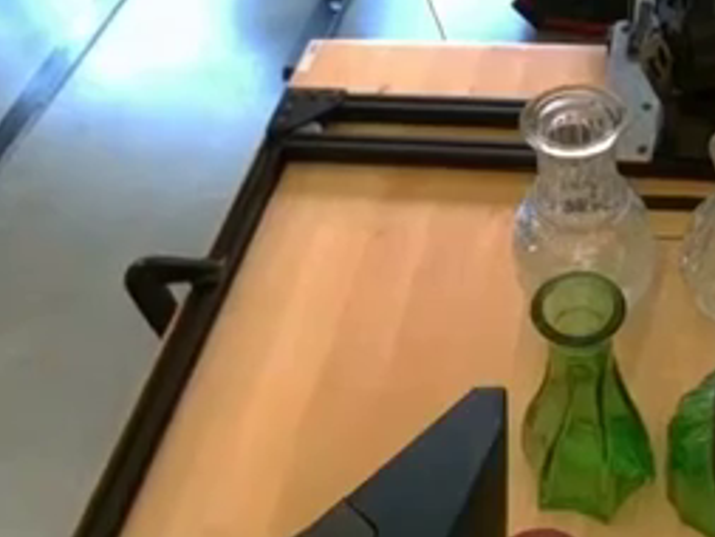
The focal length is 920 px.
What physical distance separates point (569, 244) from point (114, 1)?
257.2cm

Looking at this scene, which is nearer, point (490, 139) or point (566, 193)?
point (566, 193)

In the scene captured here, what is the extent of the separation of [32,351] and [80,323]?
4.04 inches

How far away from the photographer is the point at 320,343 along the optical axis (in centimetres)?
70.9

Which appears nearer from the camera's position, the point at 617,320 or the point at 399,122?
the point at 617,320

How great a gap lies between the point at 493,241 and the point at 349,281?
0.393 feet

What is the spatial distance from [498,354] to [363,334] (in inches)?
4.20

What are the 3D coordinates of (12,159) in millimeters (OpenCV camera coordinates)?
(-812, -263, 2380)

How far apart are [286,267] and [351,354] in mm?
110

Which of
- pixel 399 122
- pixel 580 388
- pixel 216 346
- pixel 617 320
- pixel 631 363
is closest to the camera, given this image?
pixel 617 320

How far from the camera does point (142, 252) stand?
81.95 inches

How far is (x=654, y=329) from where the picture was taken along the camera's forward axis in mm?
645

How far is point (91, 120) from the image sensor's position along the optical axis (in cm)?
242.1

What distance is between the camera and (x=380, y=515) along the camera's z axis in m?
0.07

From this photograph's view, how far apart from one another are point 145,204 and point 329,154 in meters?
1.41

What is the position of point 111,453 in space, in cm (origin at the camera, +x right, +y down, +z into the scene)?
(-16.5, 12.8, 67.1)

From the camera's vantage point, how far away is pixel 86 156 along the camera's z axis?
91.84 inches

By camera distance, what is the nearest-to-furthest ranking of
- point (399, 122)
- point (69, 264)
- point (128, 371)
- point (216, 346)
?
point (216, 346) < point (399, 122) < point (128, 371) < point (69, 264)

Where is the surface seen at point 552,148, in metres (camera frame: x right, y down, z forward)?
(0.089, -0.055, 0.407)

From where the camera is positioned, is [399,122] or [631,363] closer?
[631,363]

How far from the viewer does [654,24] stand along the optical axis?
688 millimetres

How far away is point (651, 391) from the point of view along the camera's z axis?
0.61 m

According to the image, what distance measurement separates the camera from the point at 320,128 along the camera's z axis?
855mm
